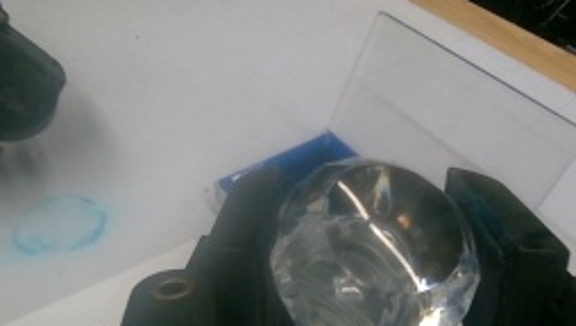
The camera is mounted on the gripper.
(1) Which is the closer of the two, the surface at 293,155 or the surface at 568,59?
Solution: the surface at 293,155
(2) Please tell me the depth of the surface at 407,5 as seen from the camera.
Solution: 51.1 cm
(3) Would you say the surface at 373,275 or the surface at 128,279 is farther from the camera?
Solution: the surface at 128,279
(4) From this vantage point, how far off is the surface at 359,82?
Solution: 30.5 cm
